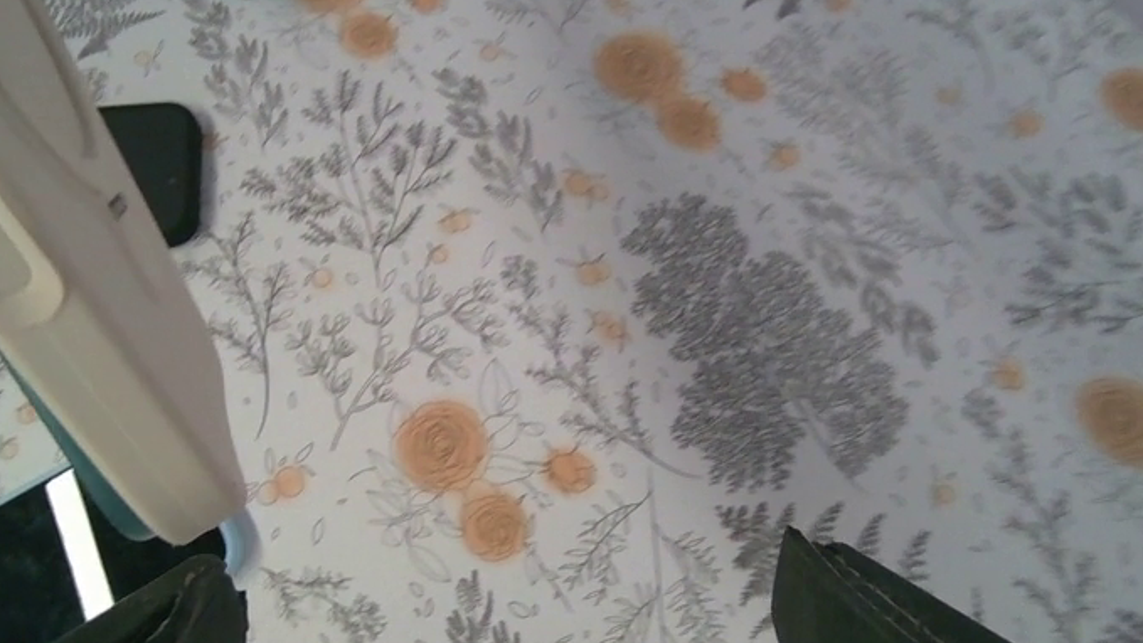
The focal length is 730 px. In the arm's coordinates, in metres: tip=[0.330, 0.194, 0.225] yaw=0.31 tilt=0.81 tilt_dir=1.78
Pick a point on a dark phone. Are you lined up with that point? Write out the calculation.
Dark phone: pixel (157, 133)
Spot straight below the gripper: (480, 604)
Error right in the picture ≈ -0.160 m
Error up in the picture ≈ 0.213 m
Picture right, in the arm's axes = (cos(yaw), sin(yaw)) = (cos(0.31), sin(0.31)) = (0.952, 0.305)
Picture up, in the arm's axes = (-sin(yaw), cos(yaw)) = (-0.305, 0.952)
Move = error right * picture right + error up * picture up = -0.160 * (0.952, 0.305) + 0.213 * (-0.305, 0.952) = (-0.217, 0.154) m
Target = tip + move = (0.330, 0.194) + (-0.217, 0.154) = (0.113, 0.348) m
Distance to move = sqrt((-0.217)^2 + 0.154^2) = 0.266 m
Lined up (within 0.02 m)? 0.266 >= 0.02, so no
